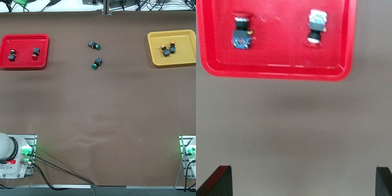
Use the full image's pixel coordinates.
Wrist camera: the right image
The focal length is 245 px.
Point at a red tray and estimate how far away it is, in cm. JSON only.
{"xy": [280, 46], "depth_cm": 55.8}
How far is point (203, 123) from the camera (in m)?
0.609
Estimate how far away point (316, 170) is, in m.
0.647
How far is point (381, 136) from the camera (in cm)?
62.1
